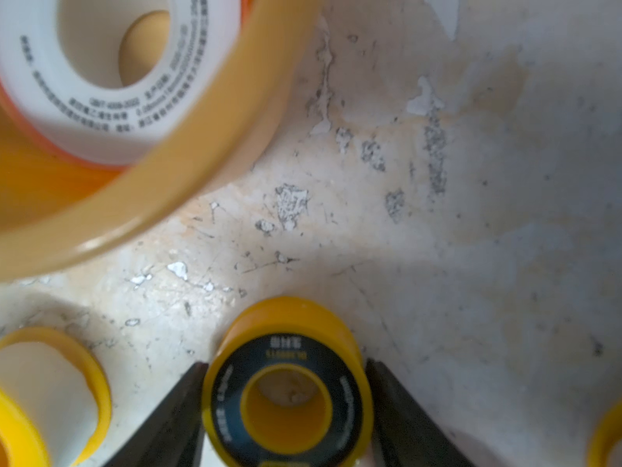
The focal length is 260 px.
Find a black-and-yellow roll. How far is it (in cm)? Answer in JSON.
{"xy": [287, 396], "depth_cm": 9.7}
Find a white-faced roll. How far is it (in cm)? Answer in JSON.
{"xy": [51, 46], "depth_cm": 6.6}
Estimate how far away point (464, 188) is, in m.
0.088
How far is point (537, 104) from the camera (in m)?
0.084
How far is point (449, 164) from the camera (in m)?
0.088
